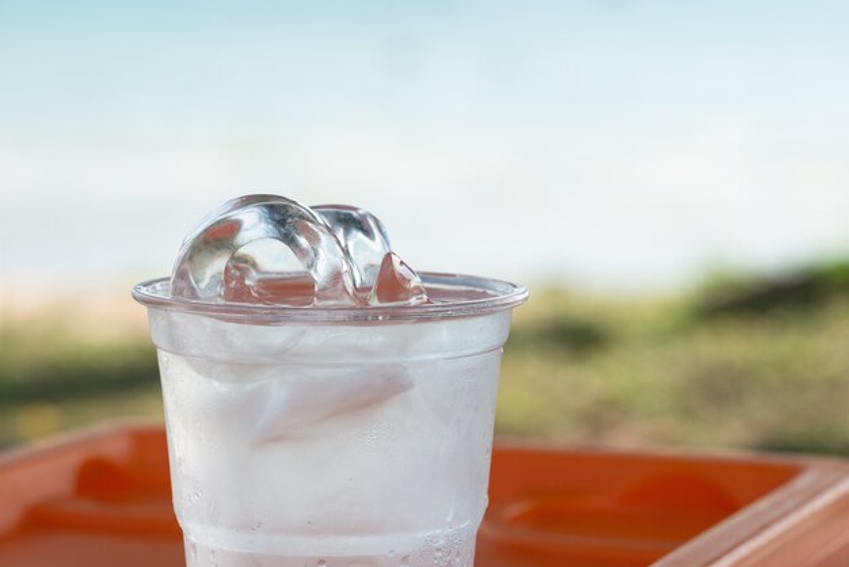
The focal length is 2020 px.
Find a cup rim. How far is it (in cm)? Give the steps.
Pixel: (316, 315)
Opposite edges: (134, 299), (525, 299)
Apparent span = 525 - 134 = 391 px
True span: about 9.4 cm
Depth = focal length * true span / apparent span = 2020 * 9.4 / 391 = 48.6 cm
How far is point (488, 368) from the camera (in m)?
0.50
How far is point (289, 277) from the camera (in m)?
0.53
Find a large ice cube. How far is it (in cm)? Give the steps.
Pixel: (262, 227)
Opposite edges: (181, 248), (346, 251)
Apparent span = sqrt((346 - 181)^2 + (251 - 248)^2) = 165 px
True span: about 4.0 cm
Depth = focal length * true span / apparent span = 2020 * 4.0 / 165 = 49.0 cm
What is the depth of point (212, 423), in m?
0.49
